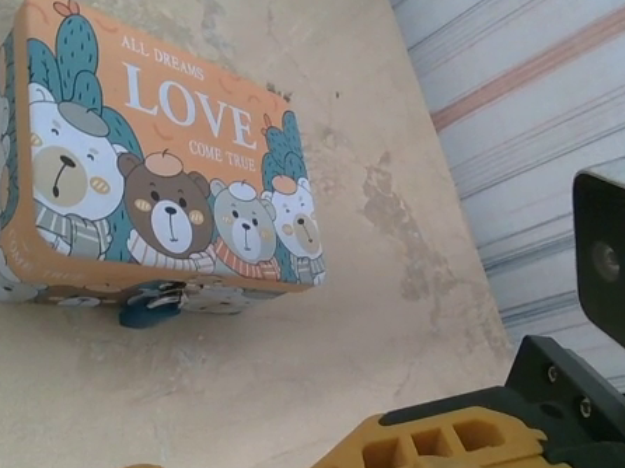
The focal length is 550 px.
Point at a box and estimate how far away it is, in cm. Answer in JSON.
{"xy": [142, 178], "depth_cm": 25.2}
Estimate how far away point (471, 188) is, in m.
0.771
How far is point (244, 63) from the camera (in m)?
0.463
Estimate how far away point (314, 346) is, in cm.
41.8
